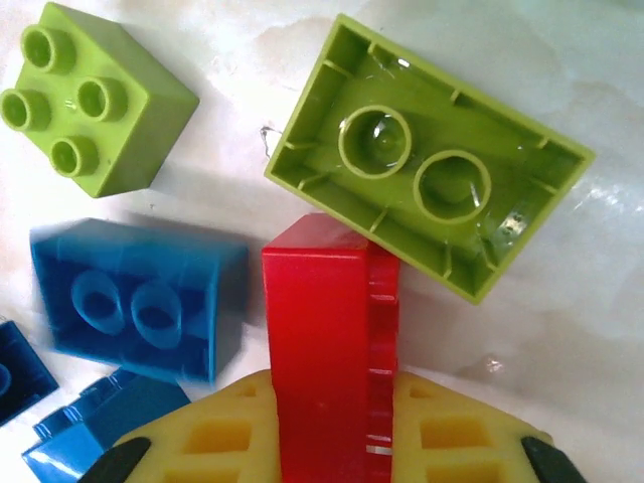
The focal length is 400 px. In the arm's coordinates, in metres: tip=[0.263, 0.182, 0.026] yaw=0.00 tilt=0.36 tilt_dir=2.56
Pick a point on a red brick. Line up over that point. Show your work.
Red brick: pixel (326, 313)
Where the gripper would land: (324, 395)
Error right in the picture ≈ 0.005 m
Error up in the picture ≈ 0.028 m
Picture right, in the arm's axes = (cos(yaw), sin(yaw)) = (cos(0.00), sin(0.00)) = (1.000, 0.000)
Picture up, in the arm's axes = (-sin(yaw), cos(yaw)) = (0.000, 1.000)
Move = error right × picture right + error up × picture up = 0.005 × (1.000, 0.000) + 0.028 × (0.000, 1.000) = (0.005, 0.028) m
New position = tip + move = (0.263, 0.182) + (0.005, 0.028) = (0.268, 0.210) m
Distance to move = √(0.005² + 0.028²) = 0.028 m
Already lined up (within 0.02 m)? 0.028 ≥ 0.02, so no
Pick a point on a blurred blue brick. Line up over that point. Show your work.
Blurred blue brick: pixel (137, 313)
Where the gripper would land: (324, 395)
Error right in the picture ≈ -0.048 m
Error up in the picture ≈ 0.017 m
Picture right, in the arm's axes = (cos(yaw), sin(yaw)) = (cos(0.00), sin(0.00)) = (1.000, 0.000)
Picture up, in the arm's axes = (-sin(yaw), cos(yaw)) = (0.000, 1.000)
Move = error right × picture right + error up × picture up = -0.048 × (1.000, 0.000) + 0.017 × (0.000, 1.000) = (-0.048, 0.017) m
New position = tip + move = (0.263, 0.182) + (-0.048, 0.017) = (0.215, 0.199) m
Distance to move = √((-0.048)² + 0.017²) = 0.051 m
Already lined up (within 0.02 m)? 0.051 ≥ 0.02, so no
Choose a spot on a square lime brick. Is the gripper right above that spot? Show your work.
Square lime brick: pixel (97, 100)
Where the gripper would land: (324, 395)
Error right in the picture ≈ -0.054 m
Error up in the picture ≈ 0.067 m
Picture right, in the arm's axes = (cos(yaw), sin(yaw)) = (cos(0.00), sin(0.00)) = (1.000, 0.000)
Picture up, in the arm's axes = (-sin(yaw), cos(yaw)) = (0.000, 1.000)
Move = error right × picture right + error up × picture up = -0.054 × (1.000, 0.000) + 0.067 × (0.000, 1.000) = (-0.054, 0.067) m
New position = tip + move = (0.263, 0.182) + (-0.054, 0.067) = (0.209, 0.249) m
Distance to move = √((-0.054)² + 0.067²) = 0.086 m
Lined up (within 0.02 m)? 0.086 ≥ 0.02, so no
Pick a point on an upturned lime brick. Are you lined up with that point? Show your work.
Upturned lime brick: pixel (428, 186)
Where the gripper would land: (324, 395)
Error right in the picture ≈ 0.020 m
Error up in the picture ≈ 0.048 m
Picture right, in the arm's axes = (cos(yaw), sin(yaw)) = (cos(0.00), sin(0.00)) = (1.000, 0.000)
Picture up, in the arm's axes = (-sin(yaw), cos(yaw)) = (0.000, 1.000)
Move = error right × picture right + error up × picture up = 0.020 × (1.000, 0.000) + 0.048 × (0.000, 1.000) = (0.020, 0.048) m
New position = tip + move = (0.263, 0.182) + (0.020, 0.048) = (0.283, 0.230) m
Distance to move = √(0.020² + 0.048²) = 0.052 m
Lined up (within 0.02 m)? 0.052 ≥ 0.02, so no
